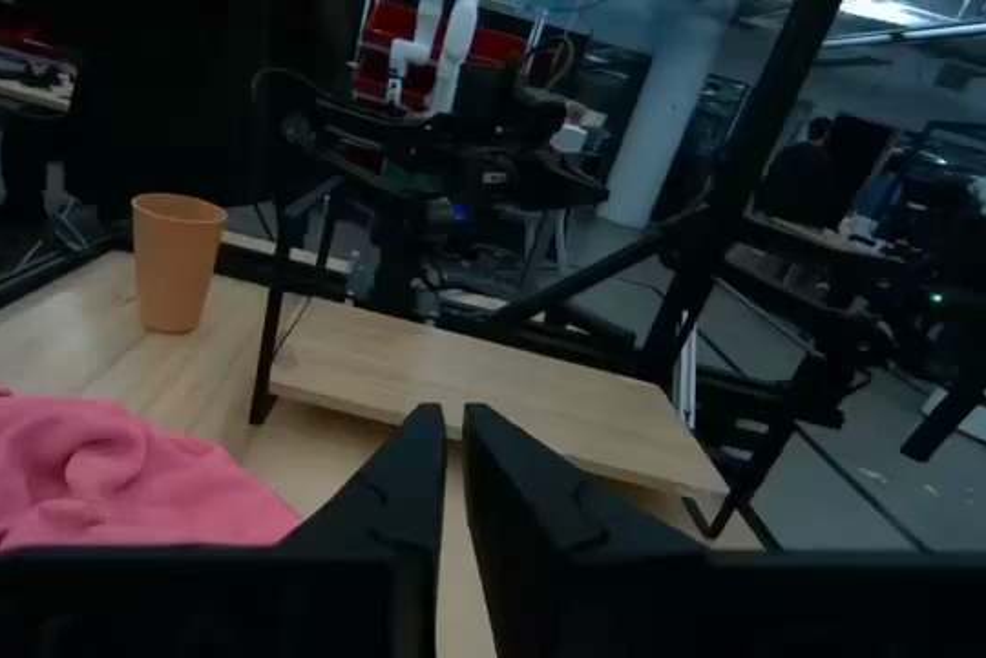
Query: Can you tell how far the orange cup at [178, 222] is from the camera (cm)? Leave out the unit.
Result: 53.5
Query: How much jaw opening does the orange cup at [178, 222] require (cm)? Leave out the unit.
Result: 7.1
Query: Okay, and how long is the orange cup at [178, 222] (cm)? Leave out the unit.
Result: 14.0
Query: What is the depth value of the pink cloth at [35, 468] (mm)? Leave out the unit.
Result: 357
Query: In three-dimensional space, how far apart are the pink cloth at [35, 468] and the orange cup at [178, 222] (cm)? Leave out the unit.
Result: 25.7
